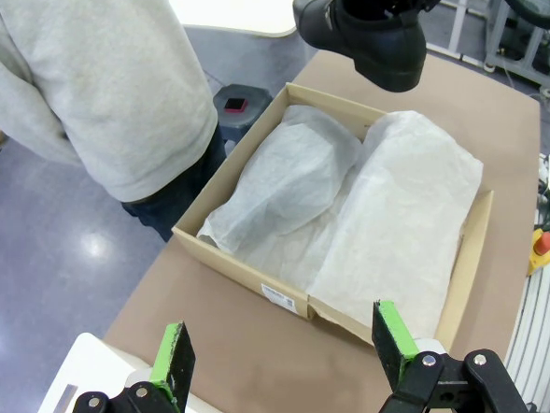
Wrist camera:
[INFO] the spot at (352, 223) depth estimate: 0.428 m.
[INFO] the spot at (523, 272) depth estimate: 0.474 m.
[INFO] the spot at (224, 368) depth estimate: 0.464 m.
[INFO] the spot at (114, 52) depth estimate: 0.466 m.
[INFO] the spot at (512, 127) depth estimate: 0.634 m.
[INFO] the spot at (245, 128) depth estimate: 1.369 m.
